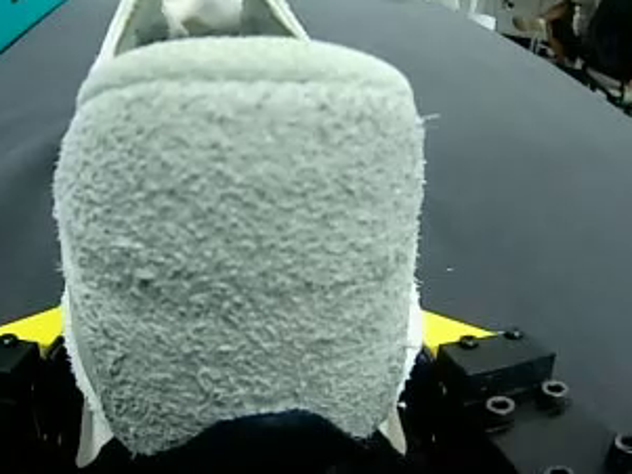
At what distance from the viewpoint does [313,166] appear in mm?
58

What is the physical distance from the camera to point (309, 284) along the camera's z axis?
6.3 centimetres

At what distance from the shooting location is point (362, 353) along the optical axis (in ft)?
0.228

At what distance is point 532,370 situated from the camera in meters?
0.077

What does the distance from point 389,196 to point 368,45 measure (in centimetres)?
41.9

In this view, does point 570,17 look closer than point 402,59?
No

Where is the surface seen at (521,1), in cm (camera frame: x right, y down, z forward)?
(162.9, -163.6, 273.6)

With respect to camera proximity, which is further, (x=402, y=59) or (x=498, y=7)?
(x=498, y=7)

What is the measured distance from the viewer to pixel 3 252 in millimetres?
154

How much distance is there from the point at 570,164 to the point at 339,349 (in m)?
0.297

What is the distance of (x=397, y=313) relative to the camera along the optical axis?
73mm

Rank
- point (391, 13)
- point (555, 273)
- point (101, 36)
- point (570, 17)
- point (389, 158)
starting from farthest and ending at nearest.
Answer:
point (570, 17) → point (391, 13) → point (101, 36) → point (555, 273) → point (389, 158)

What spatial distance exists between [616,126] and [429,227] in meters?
0.310

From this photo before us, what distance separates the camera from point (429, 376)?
0.286ft

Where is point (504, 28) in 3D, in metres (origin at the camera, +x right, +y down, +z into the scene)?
(1.487, -1.459, 2.861)

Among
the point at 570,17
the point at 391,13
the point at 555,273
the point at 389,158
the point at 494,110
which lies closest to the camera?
the point at 389,158

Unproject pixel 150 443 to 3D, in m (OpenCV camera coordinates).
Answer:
(-0.024, 0.035, 0.063)

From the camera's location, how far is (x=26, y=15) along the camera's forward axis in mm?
363

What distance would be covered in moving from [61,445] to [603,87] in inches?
144.81

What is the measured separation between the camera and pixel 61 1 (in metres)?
0.476

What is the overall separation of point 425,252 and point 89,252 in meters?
0.164

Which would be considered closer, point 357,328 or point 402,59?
point 357,328
